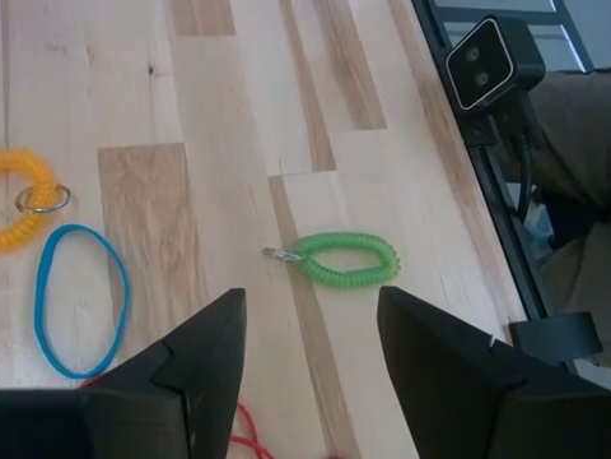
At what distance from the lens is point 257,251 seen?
221 mm

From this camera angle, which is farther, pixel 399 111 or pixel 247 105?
pixel 399 111

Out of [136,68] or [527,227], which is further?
[527,227]

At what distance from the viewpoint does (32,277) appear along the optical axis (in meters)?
0.185

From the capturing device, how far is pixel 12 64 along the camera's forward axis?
21.5 centimetres

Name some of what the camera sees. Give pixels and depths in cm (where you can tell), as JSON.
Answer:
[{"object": "blue band", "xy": [79, 300]}, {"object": "green coil", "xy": [344, 259], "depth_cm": 23.2}]

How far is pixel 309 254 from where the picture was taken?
22.5 cm

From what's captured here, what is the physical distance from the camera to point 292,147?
248mm

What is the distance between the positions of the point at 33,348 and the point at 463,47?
299 mm

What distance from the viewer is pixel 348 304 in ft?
0.741

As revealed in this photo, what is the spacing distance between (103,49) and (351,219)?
0.176m

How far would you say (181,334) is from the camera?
2.92 inches

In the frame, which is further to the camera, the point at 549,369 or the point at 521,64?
the point at 521,64

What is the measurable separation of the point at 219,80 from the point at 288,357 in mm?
166

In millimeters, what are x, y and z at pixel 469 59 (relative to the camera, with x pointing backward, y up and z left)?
(-272, 110, -105)

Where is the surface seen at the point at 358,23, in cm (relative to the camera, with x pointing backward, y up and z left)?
(-29.6, 14.6, -3.7)

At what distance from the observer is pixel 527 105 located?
0.831 ft

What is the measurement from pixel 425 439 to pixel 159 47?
24.8cm
